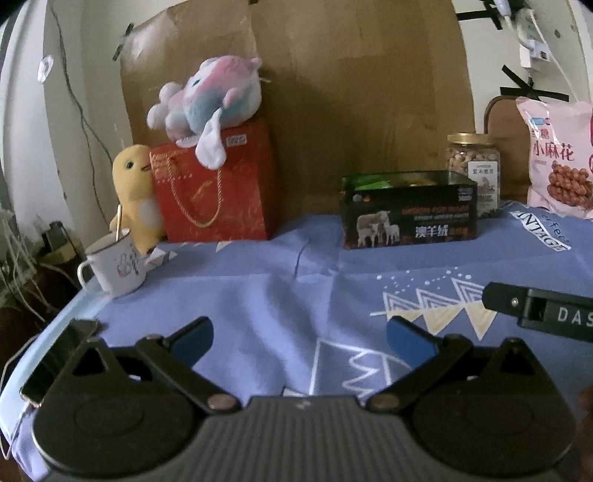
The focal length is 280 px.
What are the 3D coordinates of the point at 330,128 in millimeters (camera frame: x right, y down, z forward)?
(50, -237, 480)

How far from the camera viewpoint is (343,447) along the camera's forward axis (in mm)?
44

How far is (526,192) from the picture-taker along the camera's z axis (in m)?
0.437

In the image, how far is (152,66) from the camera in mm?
436

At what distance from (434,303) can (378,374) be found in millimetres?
102

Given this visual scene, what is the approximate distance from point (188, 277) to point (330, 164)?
1.088 feet

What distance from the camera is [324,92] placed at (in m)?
0.448

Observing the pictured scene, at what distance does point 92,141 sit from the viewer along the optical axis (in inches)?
20.17

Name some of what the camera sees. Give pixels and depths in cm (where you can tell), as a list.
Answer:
- black open-topped box (410, 210): 34.7 cm
- pink snack bag (560, 159)
- red gift bag (219, 185): 41.6 cm
- brown cardboard sheet (334, 93): 44.6 cm
- yellow plush duck (135, 193): 44.4 cm
- white mug (115, 265): 33.8 cm

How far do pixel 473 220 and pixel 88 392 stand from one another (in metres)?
0.424

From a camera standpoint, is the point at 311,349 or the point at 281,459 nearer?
the point at 281,459

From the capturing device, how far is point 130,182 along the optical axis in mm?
433

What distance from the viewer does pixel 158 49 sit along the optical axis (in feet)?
1.365

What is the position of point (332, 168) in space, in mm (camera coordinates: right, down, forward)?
(56, -166, 516)

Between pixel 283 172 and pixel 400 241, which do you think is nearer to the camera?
pixel 400 241

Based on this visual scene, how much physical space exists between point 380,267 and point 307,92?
13.96 inches

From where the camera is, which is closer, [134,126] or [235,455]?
[235,455]

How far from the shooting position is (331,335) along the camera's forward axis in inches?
9.31
